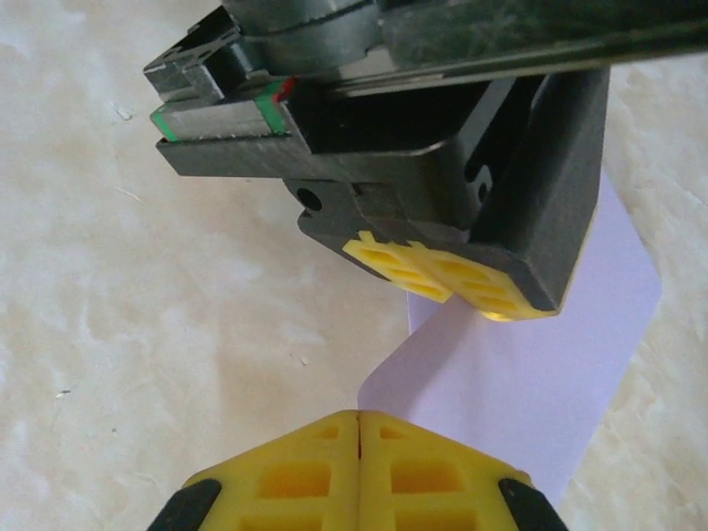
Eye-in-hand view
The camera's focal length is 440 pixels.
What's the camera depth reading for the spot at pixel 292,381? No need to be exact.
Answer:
Maybe 14 cm.
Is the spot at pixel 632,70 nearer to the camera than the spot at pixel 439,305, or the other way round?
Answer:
Should be the spot at pixel 439,305.
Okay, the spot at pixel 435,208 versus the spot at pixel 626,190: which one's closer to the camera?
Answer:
The spot at pixel 435,208 is closest.
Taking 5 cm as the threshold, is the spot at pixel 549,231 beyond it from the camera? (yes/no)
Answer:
Yes
